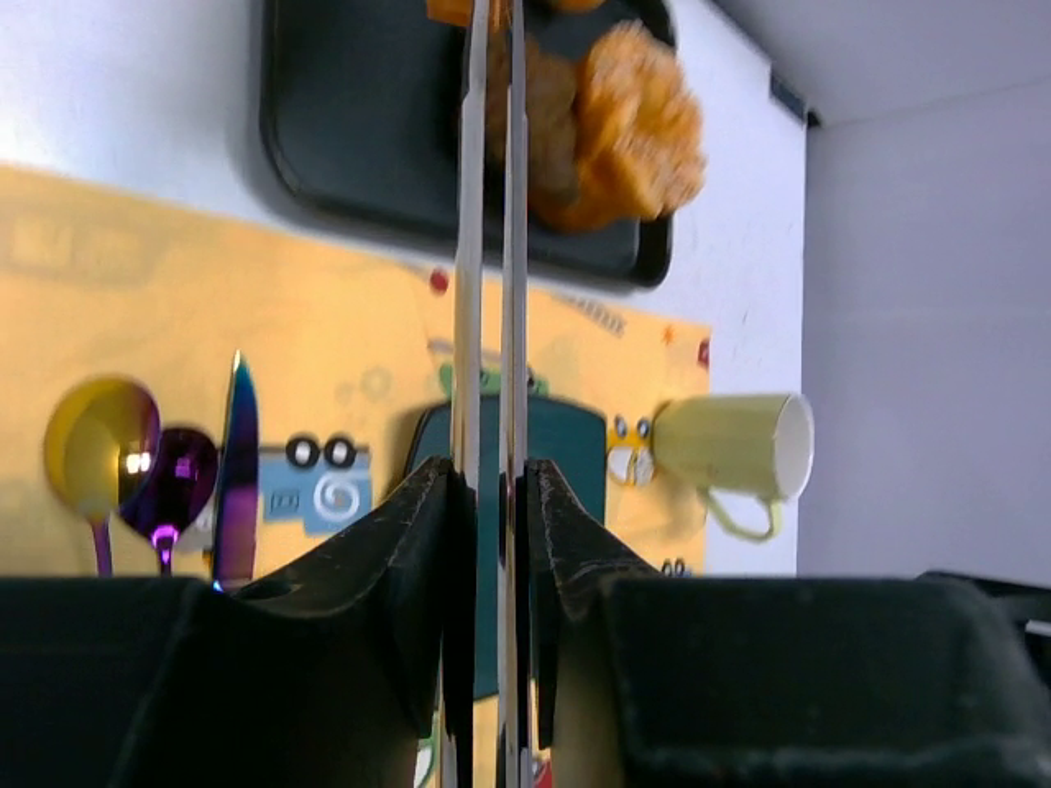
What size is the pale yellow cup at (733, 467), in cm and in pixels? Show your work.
Physical size ≈ 12.1 cm
Edges: (657, 467), (810, 467)
Size in pixels = 810 - 657 = 153 px
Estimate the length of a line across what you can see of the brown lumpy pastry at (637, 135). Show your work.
Physical size ≈ 11.5 cm
Edges: (608, 222), (668, 46)
Size in pixels = √((668 - 608)² + (222 - 46)²) = 186 px
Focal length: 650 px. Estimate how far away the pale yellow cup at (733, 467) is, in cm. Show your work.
Distance from the camera = focal length · physical size / size in pixels = 650 · 12.1 / 153 = 51.4 cm
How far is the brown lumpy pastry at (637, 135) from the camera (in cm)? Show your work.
Distance from the camera = focal length · physical size / size in pixels = 650 · 11.5 / 186 = 40.2 cm
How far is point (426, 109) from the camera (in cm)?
37.2
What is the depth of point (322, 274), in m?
0.327
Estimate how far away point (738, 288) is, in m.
0.663
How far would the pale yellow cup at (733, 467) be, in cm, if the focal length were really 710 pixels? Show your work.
Distance from the camera = focal length · physical size / size in pixels = 710 · 12.1 / 153 = 56.2 cm
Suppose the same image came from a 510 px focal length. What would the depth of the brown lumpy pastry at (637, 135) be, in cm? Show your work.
Distance from the camera = focal length · physical size / size in pixels = 510 · 11.5 / 186 = 31.5 cm
